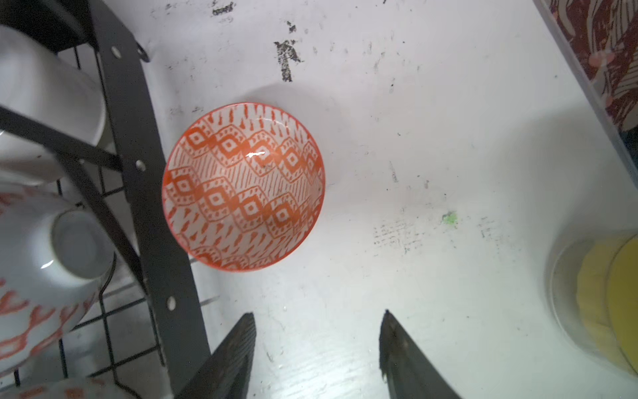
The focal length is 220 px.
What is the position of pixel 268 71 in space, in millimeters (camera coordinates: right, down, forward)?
(-52, -124, 239)

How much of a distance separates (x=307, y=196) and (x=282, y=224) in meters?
0.033

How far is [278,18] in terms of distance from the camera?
24.9 cm

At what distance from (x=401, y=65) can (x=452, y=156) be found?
0.346ft

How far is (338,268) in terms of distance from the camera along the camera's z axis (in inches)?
8.10

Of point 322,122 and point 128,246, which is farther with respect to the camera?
point 322,122

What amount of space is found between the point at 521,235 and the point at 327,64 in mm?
247

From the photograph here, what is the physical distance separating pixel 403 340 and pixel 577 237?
25.2 cm

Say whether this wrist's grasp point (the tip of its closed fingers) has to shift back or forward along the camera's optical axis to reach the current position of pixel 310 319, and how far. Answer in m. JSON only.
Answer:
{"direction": "forward", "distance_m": 0.104}

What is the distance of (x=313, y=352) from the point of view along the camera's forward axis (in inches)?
7.65

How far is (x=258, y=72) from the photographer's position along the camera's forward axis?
0.783ft

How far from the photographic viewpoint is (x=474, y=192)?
21.7 cm

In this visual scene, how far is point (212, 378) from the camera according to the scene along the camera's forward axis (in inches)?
2.47

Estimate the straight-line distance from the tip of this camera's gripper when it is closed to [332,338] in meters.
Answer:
0.122

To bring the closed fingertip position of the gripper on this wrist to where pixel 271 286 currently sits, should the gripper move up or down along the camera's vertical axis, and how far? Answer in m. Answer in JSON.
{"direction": "down", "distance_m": 0.025}

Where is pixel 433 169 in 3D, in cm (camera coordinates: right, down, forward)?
(11.4, -2.5, 22.1)

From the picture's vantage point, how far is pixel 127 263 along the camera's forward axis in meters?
0.133

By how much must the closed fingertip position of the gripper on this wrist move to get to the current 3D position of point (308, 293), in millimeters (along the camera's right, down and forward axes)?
(-8, 31, 108)

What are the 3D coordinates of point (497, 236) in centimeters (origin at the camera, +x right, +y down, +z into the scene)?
(16.8, 3.5, 21.0)

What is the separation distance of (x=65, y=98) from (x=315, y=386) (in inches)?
11.42

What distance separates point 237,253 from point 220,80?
0.174m

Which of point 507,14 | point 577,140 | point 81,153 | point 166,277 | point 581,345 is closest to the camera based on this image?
point 81,153

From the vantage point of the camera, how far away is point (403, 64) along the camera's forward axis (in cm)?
24.0

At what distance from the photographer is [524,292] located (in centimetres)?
20.2

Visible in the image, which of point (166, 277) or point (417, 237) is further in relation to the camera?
point (417, 237)

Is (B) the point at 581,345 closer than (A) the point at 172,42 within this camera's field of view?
Yes

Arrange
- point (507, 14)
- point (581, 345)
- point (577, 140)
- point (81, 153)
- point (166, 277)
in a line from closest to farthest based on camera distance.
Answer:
point (81, 153) → point (166, 277) → point (581, 345) → point (577, 140) → point (507, 14)
